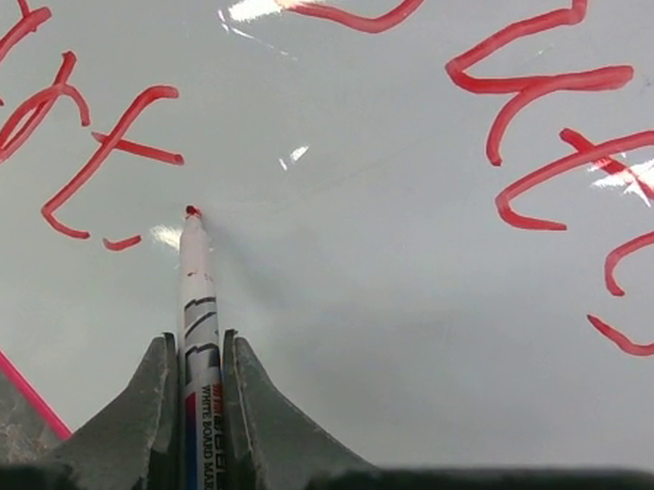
[INFO] point-to-point distance the surface at (x=574, y=414)–the surface at (x=510, y=292) (centimeters): 4.3
[INFO] lens-to-surface at (x=333, y=35) distance (centimeters): 16.1
[INFO] lens-to-surface at (x=346, y=238) distance (centimeters): 18.0
[INFO] extra camera distance the surface at (x=81, y=376) compared to the surface at (x=416, y=245) (centimeters): 3.6
[INFO] the surface at (x=574, y=414) depth (from camera) (centimeters): 19.1
[INFO] dist the surface at (x=415, y=51) to the surface at (x=416, y=245) (centimeters): 5.0
